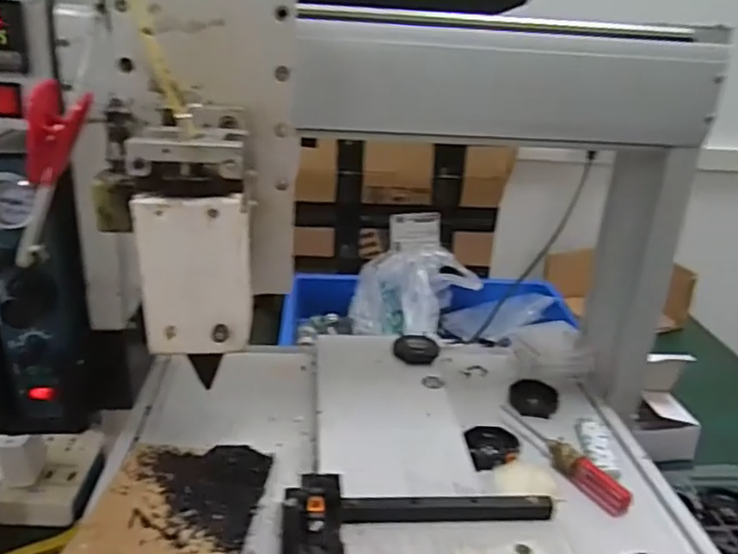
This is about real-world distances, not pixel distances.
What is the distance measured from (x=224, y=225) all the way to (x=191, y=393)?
32.3cm

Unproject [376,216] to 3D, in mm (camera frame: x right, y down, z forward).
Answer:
(11, -94, 996)

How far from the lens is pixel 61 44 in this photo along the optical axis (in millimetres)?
450

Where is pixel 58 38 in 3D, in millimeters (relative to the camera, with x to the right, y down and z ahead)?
(-216, -166, 448)

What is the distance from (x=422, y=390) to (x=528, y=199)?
58.4 centimetres

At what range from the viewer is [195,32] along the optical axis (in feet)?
1.264

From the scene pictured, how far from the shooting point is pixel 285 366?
2.245 feet

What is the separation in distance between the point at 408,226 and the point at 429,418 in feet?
1.603

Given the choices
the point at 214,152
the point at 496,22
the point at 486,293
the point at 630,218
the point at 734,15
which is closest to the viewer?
the point at 214,152

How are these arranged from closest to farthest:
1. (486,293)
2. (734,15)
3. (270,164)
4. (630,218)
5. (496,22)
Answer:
1. (270,164)
2. (496,22)
3. (630,218)
4. (486,293)
5. (734,15)

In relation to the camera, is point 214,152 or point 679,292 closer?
point 214,152

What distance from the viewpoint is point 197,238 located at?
34.5cm

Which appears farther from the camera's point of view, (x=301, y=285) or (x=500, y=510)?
(x=301, y=285)

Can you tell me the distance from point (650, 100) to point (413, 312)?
0.481 metres

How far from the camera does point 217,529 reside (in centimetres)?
44.3

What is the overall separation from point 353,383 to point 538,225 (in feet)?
1.990

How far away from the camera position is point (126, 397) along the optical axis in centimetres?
58.5

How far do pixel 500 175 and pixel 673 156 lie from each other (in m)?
0.448

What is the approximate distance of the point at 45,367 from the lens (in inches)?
21.38

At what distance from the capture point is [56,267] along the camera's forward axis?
1.696 feet

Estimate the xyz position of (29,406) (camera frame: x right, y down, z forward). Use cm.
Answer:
(-28.7, 10.9, 54.4)

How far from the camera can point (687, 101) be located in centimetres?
51.5
